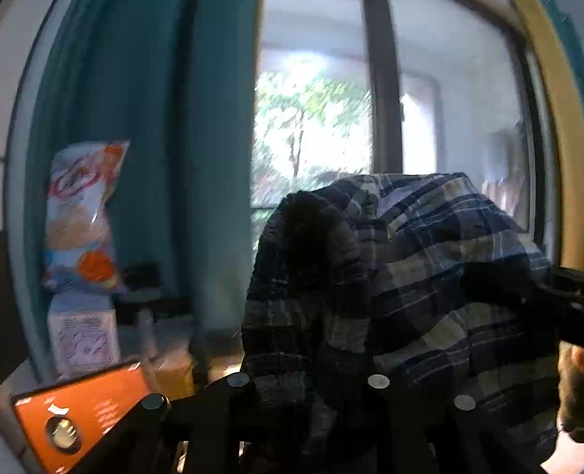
Operator: When you look at this photo, can you tell me which of the two, the spot at pixel (202,360) or the spot at pixel (209,460), is positioned farther away from the camera that took it?
Robot: the spot at pixel (202,360)
Operator: Taking depth into account, what's the distance between the spot at pixel (216,85) and the spot at pixel (311,17)? Measure in mm. A rough figure will do.
Robot: 498 mm
Operator: Which of these is closer to the viewer: the spot at pixel (216,85) or the spot at pixel (77,342)?
Robot: the spot at pixel (77,342)
